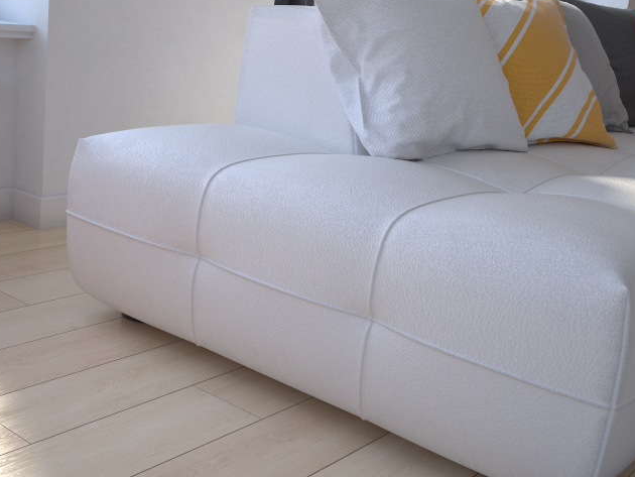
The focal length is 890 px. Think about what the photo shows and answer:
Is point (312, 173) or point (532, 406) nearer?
point (532, 406)

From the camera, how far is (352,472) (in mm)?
1488

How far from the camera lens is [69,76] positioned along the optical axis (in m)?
2.62

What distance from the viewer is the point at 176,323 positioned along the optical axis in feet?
5.98

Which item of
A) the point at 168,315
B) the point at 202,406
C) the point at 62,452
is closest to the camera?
the point at 62,452

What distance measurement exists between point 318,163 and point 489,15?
86cm

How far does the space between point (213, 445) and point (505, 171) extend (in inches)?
35.6

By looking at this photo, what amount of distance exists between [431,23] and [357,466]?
103 centimetres

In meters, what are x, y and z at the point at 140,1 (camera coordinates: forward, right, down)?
(2.77, -0.56, -0.74)

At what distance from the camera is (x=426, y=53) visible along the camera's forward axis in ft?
6.58

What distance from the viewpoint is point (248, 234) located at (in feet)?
5.42

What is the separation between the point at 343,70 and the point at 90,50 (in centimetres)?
97

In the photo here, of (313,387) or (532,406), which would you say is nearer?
(532,406)

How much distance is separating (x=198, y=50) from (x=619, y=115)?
1.37 m

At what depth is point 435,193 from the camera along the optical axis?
1.66 metres

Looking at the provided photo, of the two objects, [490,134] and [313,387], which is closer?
[313,387]

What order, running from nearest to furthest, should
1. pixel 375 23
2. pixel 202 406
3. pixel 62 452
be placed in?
pixel 62 452 → pixel 202 406 → pixel 375 23

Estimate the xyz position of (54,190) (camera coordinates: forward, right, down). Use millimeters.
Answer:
(2679, -803, -148)

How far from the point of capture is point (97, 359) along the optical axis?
1792mm

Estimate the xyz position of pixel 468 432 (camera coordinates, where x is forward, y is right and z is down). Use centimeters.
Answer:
(143, 23, 30)

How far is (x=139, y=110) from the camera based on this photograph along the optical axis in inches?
113

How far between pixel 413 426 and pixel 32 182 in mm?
1629

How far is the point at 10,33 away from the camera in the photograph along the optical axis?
2.51 metres
